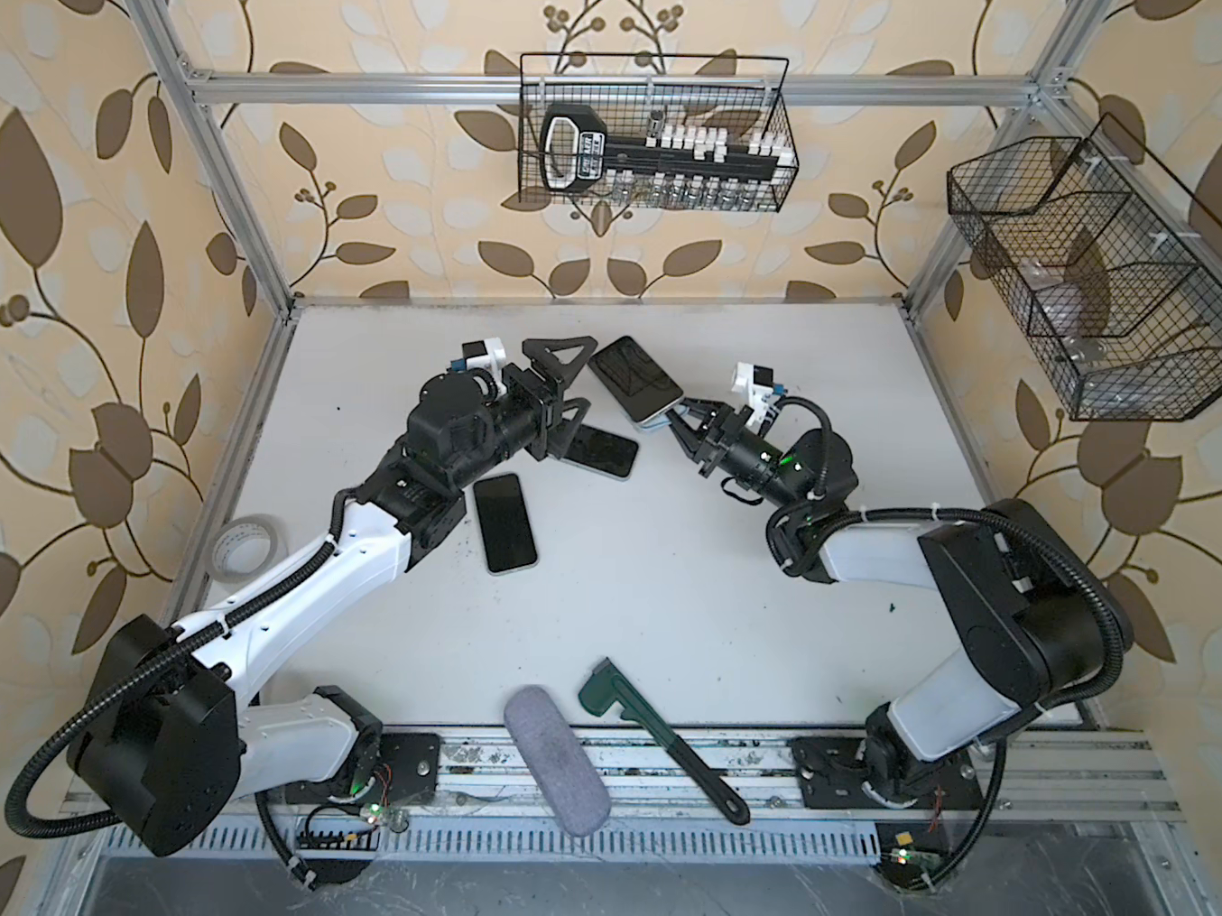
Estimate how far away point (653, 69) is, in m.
0.93
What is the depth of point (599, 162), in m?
0.86
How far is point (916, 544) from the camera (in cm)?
52.3
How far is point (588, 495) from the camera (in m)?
0.99
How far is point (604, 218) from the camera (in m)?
1.12
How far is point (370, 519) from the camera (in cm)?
56.1
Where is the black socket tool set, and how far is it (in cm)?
(668, 165), 85.0 cm
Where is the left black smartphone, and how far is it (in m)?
(507, 531), 0.931 m
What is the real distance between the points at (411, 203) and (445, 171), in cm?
9.3
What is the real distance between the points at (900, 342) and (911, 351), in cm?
2.5
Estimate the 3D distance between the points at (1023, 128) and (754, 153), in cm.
45.1
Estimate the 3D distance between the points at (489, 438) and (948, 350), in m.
0.95
